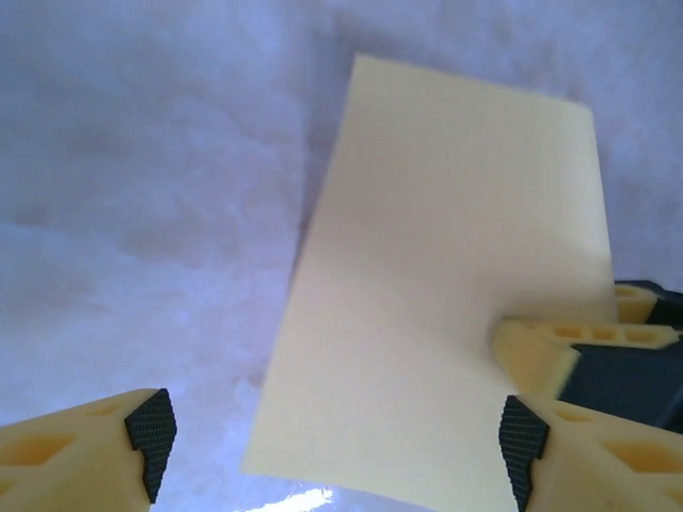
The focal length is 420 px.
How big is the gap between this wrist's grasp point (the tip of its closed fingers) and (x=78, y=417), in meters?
0.051

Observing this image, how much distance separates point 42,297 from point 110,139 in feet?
0.215

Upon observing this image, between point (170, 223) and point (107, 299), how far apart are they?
0.039 metres

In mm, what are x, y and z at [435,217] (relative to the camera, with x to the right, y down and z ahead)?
(47, -20, 193)

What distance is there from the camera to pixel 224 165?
0.191 meters

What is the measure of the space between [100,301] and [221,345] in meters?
0.052

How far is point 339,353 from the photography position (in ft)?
0.674

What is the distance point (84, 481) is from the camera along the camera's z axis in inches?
2.54

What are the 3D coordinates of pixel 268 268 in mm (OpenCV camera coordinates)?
(-31, 4, 199)

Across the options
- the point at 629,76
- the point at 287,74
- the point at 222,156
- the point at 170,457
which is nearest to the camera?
the point at 170,457

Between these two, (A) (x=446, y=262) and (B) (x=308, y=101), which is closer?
(A) (x=446, y=262)

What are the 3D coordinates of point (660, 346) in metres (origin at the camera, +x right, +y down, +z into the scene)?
(0.110, 0.029, 0.140)

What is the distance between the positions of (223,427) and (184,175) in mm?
111

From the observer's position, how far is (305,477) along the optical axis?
7.98 inches

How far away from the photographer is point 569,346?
0.150 m

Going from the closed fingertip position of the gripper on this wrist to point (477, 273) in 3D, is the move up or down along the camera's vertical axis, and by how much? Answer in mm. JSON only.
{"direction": "up", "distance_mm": 28}

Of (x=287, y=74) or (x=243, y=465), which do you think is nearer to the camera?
(x=243, y=465)

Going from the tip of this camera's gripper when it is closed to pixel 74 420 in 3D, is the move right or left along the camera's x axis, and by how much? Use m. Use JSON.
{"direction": "left", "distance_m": 0.048}

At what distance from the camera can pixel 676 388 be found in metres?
0.135

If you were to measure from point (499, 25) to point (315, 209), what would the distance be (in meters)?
0.235

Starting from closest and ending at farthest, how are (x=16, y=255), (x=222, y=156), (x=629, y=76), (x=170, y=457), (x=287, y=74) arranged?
1. (x=16, y=255)
2. (x=170, y=457)
3. (x=222, y=156)
4. (x=287, y=74)
5. (x=629, y=76)

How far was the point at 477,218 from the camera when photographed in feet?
0.620

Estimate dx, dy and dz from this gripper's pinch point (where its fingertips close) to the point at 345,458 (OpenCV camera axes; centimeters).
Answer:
(0.5, 6.6, 11.7)

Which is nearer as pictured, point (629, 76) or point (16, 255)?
point (16, 255)

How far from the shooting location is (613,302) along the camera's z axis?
179 millimetres

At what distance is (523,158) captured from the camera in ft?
0.608

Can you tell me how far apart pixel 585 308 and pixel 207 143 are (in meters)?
0.181
